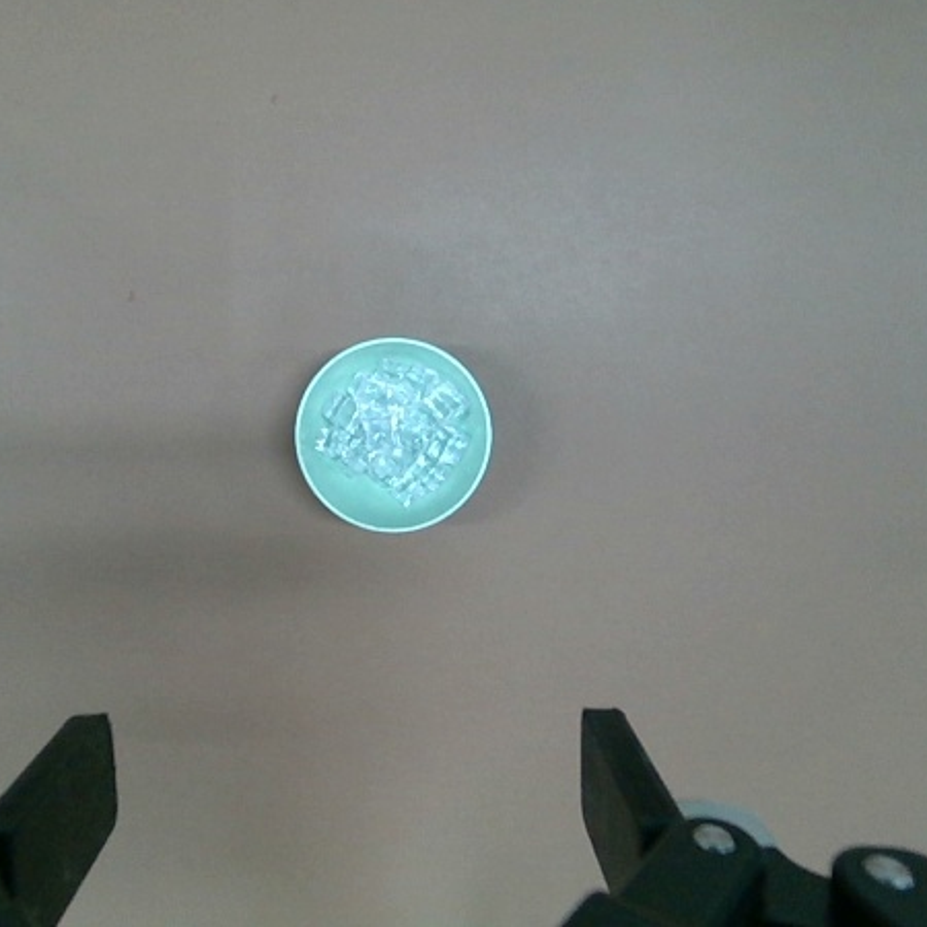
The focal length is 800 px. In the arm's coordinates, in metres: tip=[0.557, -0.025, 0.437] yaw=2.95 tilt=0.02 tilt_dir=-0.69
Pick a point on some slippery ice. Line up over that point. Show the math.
Slippery ice: pixel (390, 429)
Going straight down, the gripper lands at: (388, 456)
Offset right in the picture ~ 0.002 m
Offset up in the picture ~ 0.020 m
Picture right, in the arm's axes = (cos(yaw), sin(yaw)) = (cos(2.95), sin(2.95)) = (-0.982, 0.190)
Picture up, in the arm's axes = (-sin(yaw), cos(yaw)) = (-0.190, -0.982)
Move = offset right * picture right + offset up * picture up = 0.002 * (-0.982, 0.190) + 0.020 * (-0.190, -0.982) = (-0.006, -0.019) m
New position = tip + move = (0.557, -0.025) + (-0.006, -0.019) = (0.551, -0.044) m
Distance to move = sqrt((-0.006)**2 + (-0.019)**2) = 0.01992 m
Already lined up (within 0.02 m)? 0.01992 < 0.02, so yes
